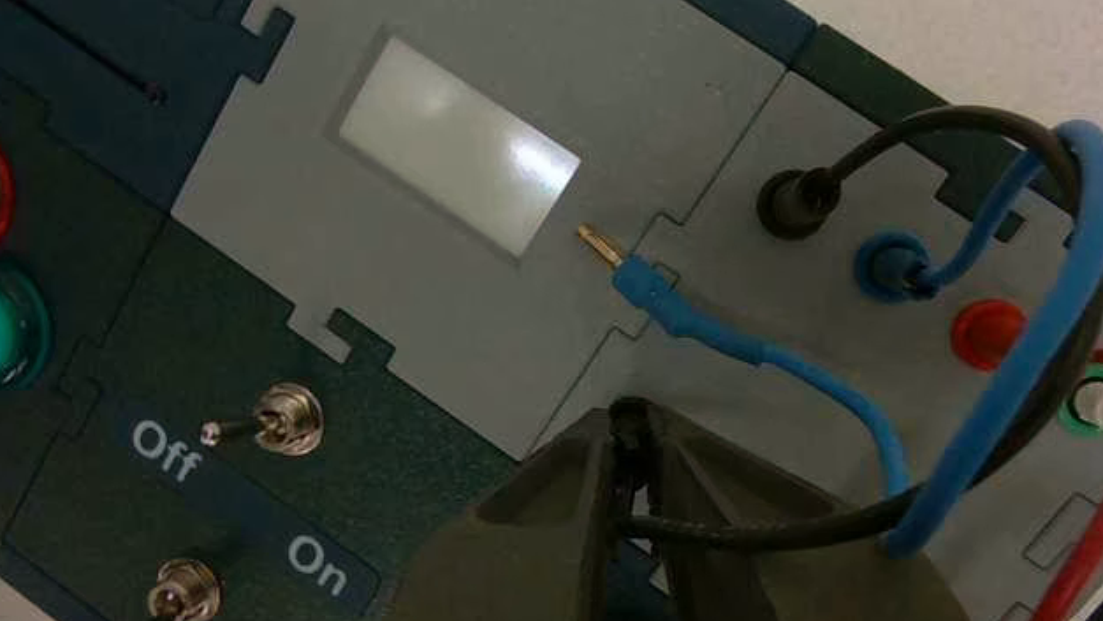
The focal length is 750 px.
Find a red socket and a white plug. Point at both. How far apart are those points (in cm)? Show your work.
Red socket: pixel (991, 335), depth ≈ 14.4 cm
White plug: pixel (1100, 405), depth ≈ 13.7 cm
Offset across the image ≈ 2.1 cm
Depth offset = 14.4 - 13.7 = 0.7 cm
Distance = sqrt(offset across the image^2 + depth offset^2) = sqrt(2.1^2 + 0.7^2) = 2.2 cm
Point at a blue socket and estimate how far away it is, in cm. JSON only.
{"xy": [894, 263], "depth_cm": 14.6}
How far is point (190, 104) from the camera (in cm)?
16.9
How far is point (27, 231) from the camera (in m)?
0.180
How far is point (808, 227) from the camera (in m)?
0.145
